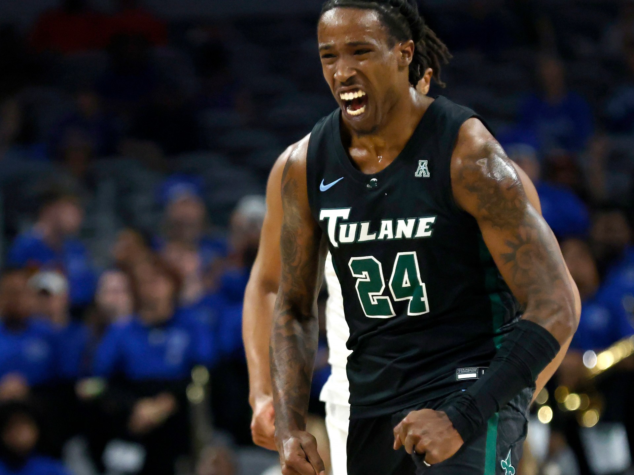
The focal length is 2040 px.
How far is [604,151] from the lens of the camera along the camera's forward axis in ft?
55.9

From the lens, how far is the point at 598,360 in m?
12.9

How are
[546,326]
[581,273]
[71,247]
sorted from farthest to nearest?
[71,247] → [581,273] → [546,326]

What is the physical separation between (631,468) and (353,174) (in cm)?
778

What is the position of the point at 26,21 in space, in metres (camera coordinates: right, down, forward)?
(-3.44, -2.56, 24.16)

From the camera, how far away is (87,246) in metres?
17.3

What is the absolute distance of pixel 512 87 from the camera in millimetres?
21001

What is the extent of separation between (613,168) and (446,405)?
42.8ft

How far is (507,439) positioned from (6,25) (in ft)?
54.5

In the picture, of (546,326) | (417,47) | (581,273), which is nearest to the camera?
(546,326)

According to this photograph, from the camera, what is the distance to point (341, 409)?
6.87m

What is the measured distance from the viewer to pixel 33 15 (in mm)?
24334

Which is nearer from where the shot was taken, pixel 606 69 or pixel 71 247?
pixel 71 247

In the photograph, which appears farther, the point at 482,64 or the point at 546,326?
the point at 482,64

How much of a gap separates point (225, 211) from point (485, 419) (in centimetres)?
1368

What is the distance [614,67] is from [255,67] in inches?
164

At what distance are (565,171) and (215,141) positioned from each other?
666cm

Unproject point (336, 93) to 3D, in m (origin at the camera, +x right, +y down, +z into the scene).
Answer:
(0.05, -0.40, 5.60)

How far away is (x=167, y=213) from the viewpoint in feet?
54.2

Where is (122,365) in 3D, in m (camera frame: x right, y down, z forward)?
(-1.33, 0.88, 13.91)

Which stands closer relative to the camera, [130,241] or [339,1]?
[339,1]

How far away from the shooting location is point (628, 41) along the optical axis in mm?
19962

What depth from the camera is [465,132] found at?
18.1ft
